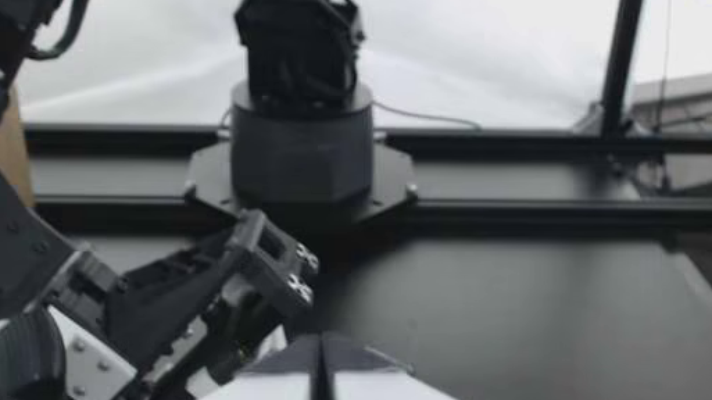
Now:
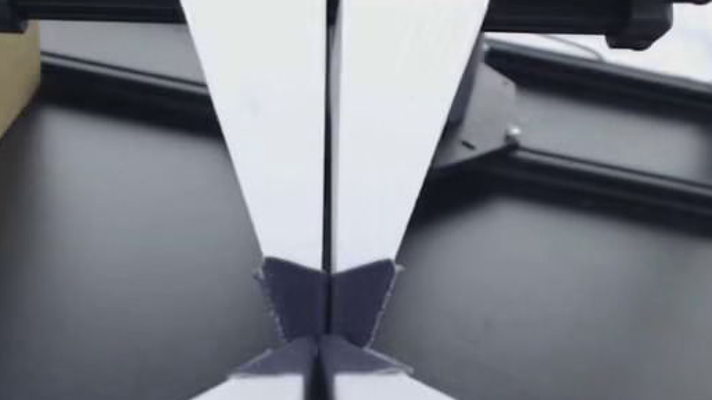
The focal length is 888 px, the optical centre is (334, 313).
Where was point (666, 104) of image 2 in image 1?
[537, 151]
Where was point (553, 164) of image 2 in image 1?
[447, 206]
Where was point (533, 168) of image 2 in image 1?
[435, 213]
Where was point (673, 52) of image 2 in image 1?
[537, 111]
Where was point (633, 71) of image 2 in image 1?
[507, 132]
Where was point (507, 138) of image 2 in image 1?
[407, 193]
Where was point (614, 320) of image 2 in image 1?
[509, 305]
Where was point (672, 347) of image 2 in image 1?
[557, 316]
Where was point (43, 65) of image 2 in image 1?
[38, 204]
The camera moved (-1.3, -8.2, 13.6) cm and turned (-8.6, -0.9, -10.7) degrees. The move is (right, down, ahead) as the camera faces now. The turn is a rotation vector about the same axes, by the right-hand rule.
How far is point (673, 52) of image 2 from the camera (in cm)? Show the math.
Match in image 1: (537, 111)
Lens distortion: small
With the camera's turn undone = (537, 111) rotated by (8.6, 0.9, 10.7) degrees = (609, 10)
Shift in x = 609 − 673 = -64 px
Pixels from centre = 609 − 334 = 275 px
Depth = (focal length × move right − pixels from centre × move ahead) / shift = (888 × (-1.3) − 275 × 13.6) / (-64) = (-1154.4 − 3740) / (-64) = -4894.4 / (-64) = 76.5 cm
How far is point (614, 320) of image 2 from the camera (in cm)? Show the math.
Match in image 1: (509, 305)
Lens distortion: small
With the camera's turn undone = (509, 305) rotated by (8.6, 0.9, 10.7) degrees = (536, 206)
Shift in y = 206 − 320 = -114 px
Pixels from centre = 206 − 313 = -107 px
Depth = (focal length × move down − pixels from centre × move ahead) / shift = (888 × (-8.2) − (-107) × 13.6) / (-114) = (-7281.6 − (-1455.2)) / (-114) = -5826.4 / (-114) = 51.1 cm
